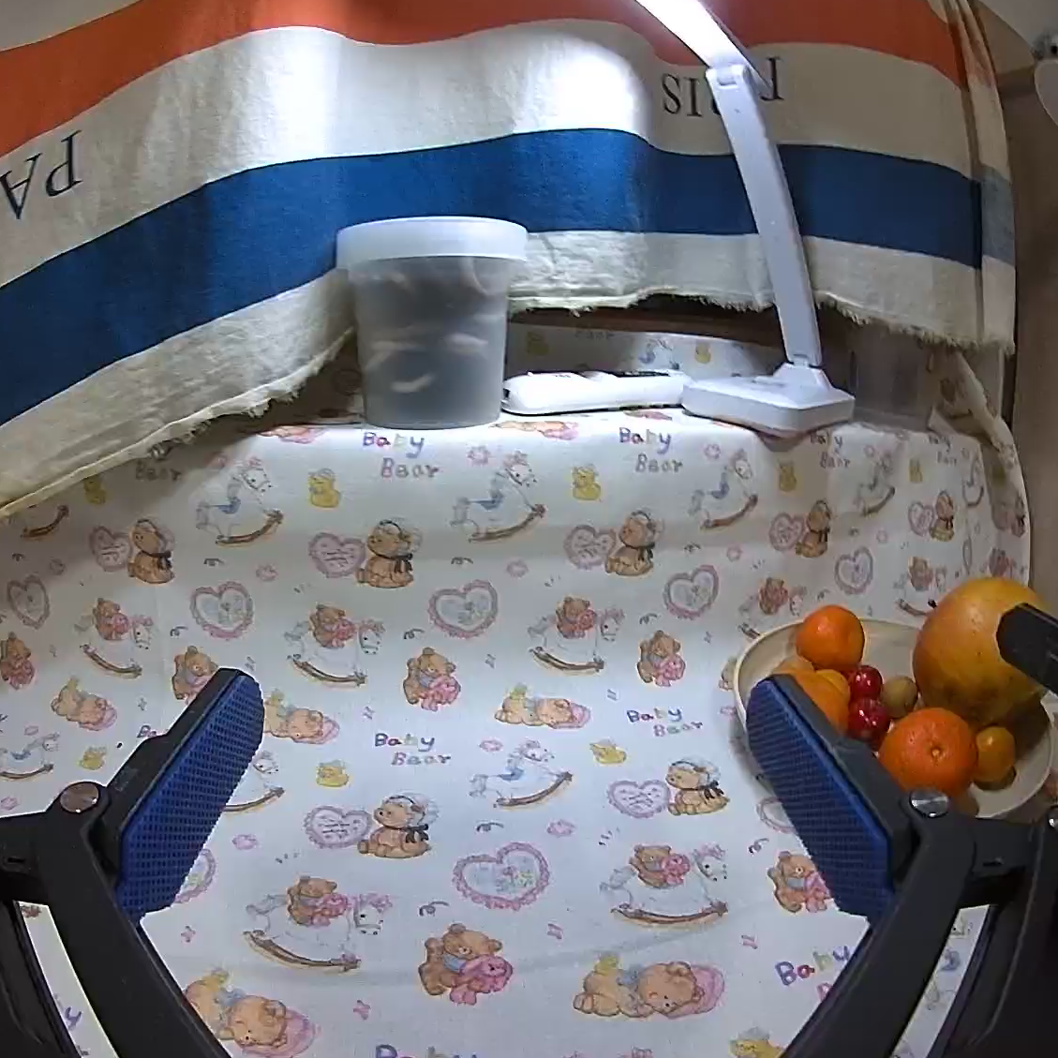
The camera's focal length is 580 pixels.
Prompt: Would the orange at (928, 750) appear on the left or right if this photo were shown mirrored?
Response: Left

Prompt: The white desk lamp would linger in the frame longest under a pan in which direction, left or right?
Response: Right

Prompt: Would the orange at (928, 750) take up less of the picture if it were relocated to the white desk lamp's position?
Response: Yes

